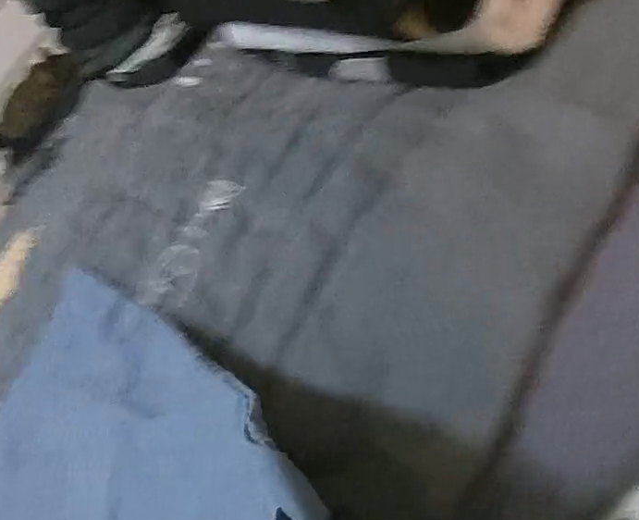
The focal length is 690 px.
Which is farther away in this picture, the surface at (80, 452) or the surface at (374, 516)?
(a) the surface at (374, 516) (b) the surface at (80, 452)
Answer: (b) the surface at (80, 452)
Where along the depth axis is the surface at (272, 268), counting from the camera?
(a) 137 cm (b) 34 cm (c) 68 cm (d) 17 cm
Answer: (b) 34 cm
Checking: how far is the surface at (495, 362) from my camera right now?
(a) 40 cm (b) 22 cm (c) 12 cm (d) 74 cm
Answer: (b) 22 cm
Check the photo: how much farther is the surface at (166, 93) than the surface at (516, 127)?
(a) 31 cm (b) 67 cm (c) 45 cm
Answer: (c) 45 cm
distance the surface at (272, 268) and the surface at (352, 179)
(a) 2 cm (b) 3 cm (c) 6 cm (d) 1 cm
Answer: (c) 6 cm
Camera-to-surface at (352, 179) range?
(a) 34 cm (b) 109 cm (c) 61 cm
Answer: (a) 34 cm
